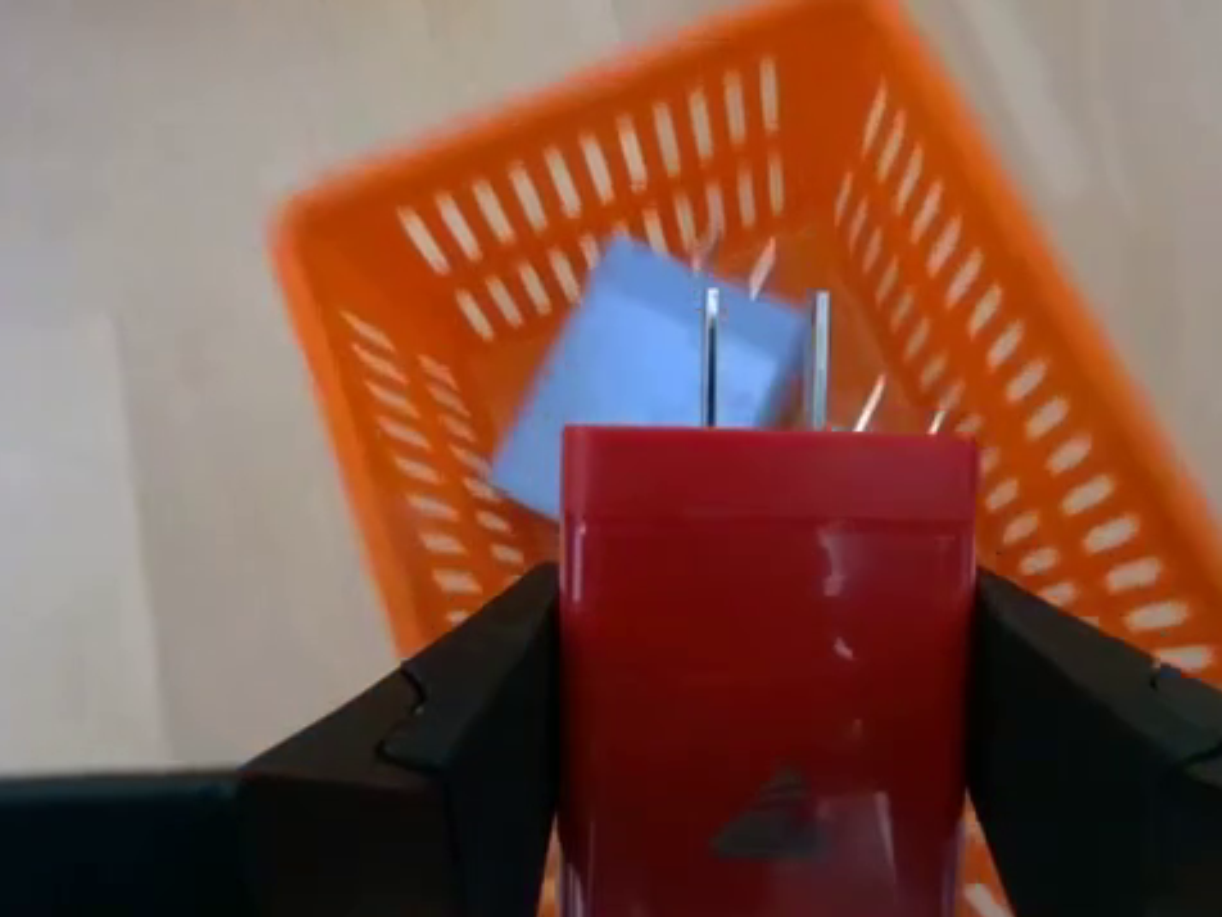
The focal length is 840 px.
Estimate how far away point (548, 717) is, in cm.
8.6
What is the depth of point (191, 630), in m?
0.18
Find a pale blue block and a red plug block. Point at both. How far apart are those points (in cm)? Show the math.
Pale blue block: pixel (622, 363), depth ≈ 15.4 cm
Red plug block: pixel (771, 548), depth ≈ 8.2 cm
Difference in the image plane ≈ 3.3 cm
Depth difference = 15.4 - 8.2 = 7.2 cm
Total distance = √(difference in the image plane² + depth difference²) = √(3.3² + 7.2²) = 7.9 cm
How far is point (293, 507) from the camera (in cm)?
18.6
